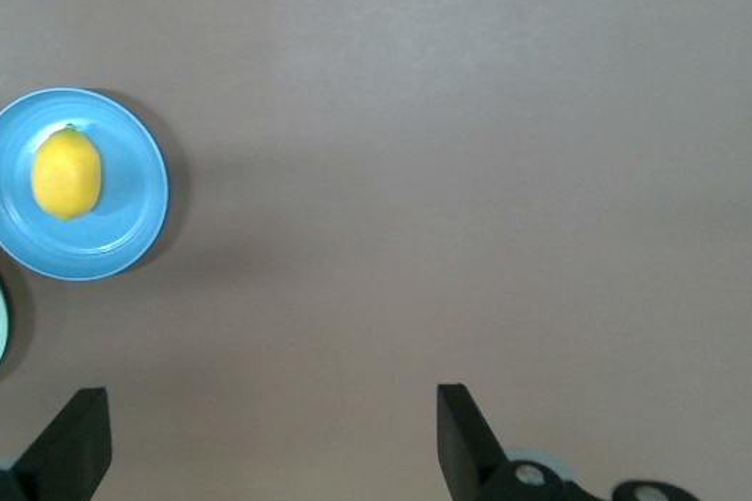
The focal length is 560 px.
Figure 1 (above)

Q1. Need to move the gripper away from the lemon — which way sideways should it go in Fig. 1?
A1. right

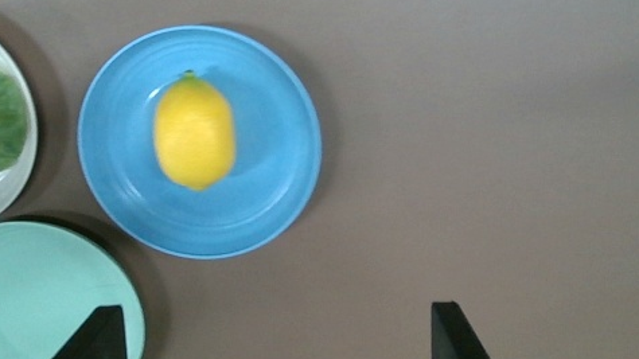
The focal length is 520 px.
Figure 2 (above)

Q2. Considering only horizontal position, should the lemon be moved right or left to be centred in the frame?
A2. right

